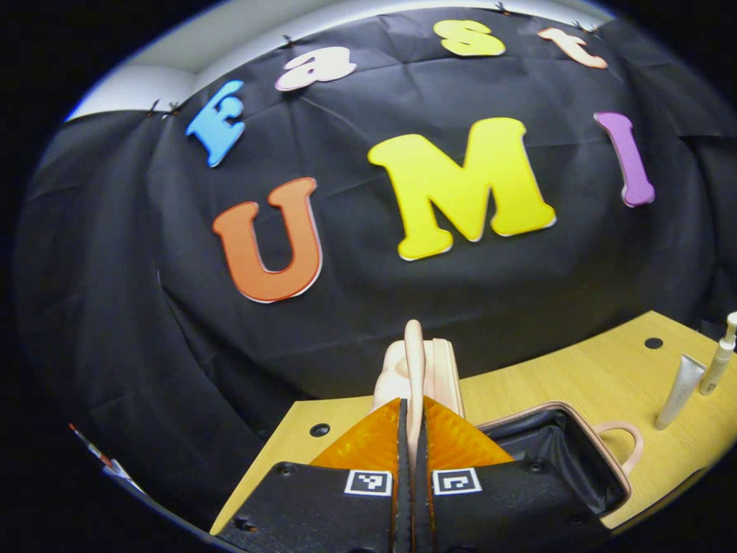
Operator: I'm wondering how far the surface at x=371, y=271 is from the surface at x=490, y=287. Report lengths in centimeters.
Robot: roughly 24.9 cm
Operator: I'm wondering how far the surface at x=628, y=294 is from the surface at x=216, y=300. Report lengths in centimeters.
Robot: roughly 110.2 cm
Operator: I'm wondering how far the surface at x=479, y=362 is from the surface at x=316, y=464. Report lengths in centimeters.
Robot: roughly 56.0 cm
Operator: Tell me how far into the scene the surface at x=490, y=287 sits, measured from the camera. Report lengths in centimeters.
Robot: Maybe 49.5 cm.
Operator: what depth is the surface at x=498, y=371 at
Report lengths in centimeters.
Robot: The depth is 52.0 cm.
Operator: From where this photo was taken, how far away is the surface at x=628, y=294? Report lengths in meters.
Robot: 0.435 m.
